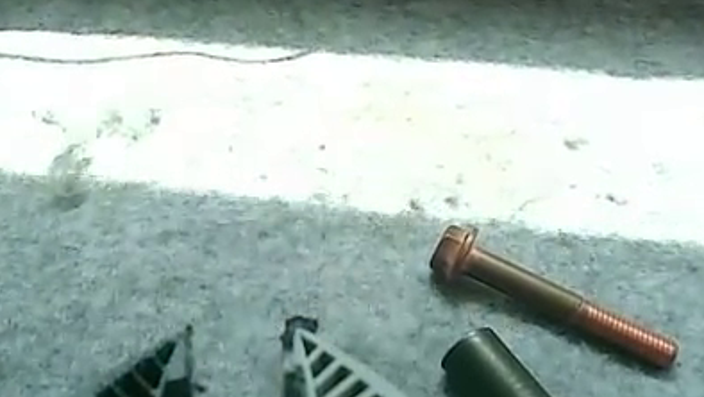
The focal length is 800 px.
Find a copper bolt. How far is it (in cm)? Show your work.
Location: (456, 260)
Edge pixels: (437, 247), (674, 342)
Size in pixels = √((674 − 437)² + (342 − 247)²) = 255 px
True size ≈ 7.4 cm
Distance from the camera = focal length × true size / size in pixels = 800 × 7.4 / 255 = 23.2 cm
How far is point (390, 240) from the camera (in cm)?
27.3
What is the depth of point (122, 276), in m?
0.257
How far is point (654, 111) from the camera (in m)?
0.329
